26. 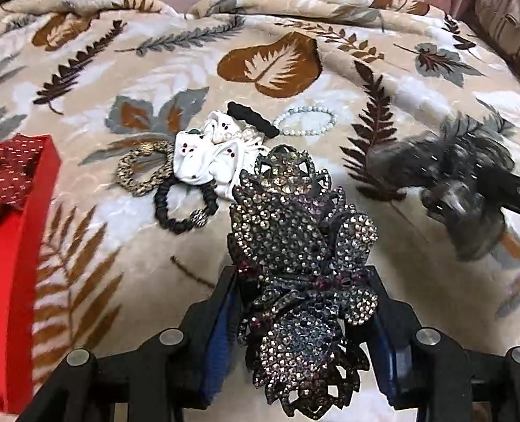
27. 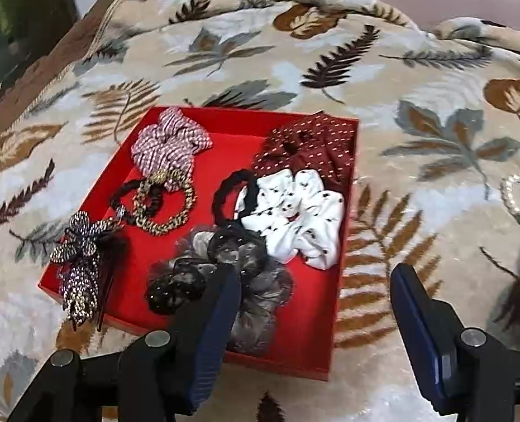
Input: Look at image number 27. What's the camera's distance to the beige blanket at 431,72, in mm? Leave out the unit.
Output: 402
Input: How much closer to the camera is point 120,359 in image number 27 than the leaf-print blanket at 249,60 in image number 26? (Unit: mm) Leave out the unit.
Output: 302
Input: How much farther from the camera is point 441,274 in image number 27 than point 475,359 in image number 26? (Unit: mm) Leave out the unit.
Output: 172
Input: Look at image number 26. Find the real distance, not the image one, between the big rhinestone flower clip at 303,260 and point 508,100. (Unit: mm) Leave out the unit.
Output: 504
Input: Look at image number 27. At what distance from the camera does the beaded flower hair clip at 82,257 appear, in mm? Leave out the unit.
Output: 215
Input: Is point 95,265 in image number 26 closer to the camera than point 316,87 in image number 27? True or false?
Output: true
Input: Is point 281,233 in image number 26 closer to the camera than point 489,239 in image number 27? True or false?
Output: true
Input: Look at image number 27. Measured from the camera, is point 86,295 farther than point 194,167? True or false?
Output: false
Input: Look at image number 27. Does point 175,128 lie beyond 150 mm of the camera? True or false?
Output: true
